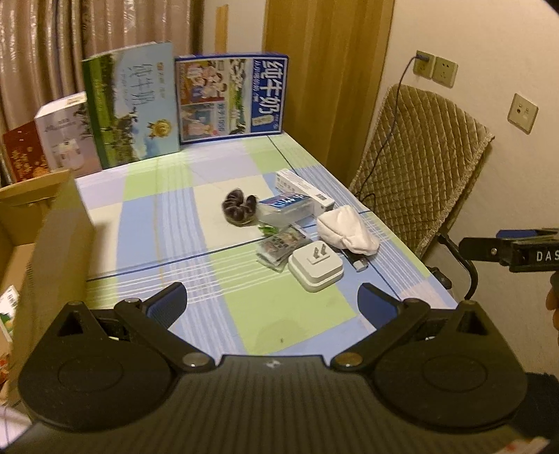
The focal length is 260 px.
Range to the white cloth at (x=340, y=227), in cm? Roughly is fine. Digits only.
38
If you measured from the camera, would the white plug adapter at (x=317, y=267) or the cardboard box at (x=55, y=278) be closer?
cardboard box
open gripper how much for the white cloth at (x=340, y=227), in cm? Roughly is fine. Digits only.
8
